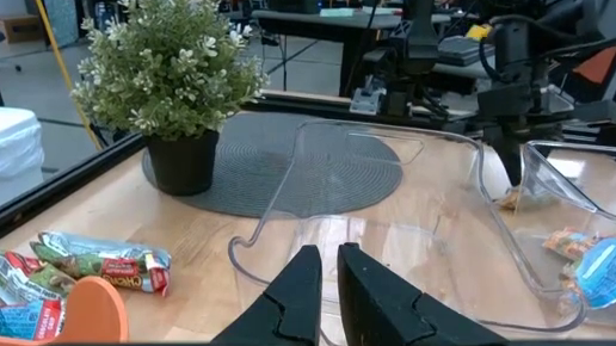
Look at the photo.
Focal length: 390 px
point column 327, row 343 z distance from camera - 28.2 cm
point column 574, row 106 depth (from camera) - 43.2 cm
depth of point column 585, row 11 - 40.2 cm
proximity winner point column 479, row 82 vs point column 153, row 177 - point column 153, row 177
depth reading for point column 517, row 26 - 45.8 cm
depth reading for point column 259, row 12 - 140.6 cm
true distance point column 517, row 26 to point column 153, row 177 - 47.8 cm
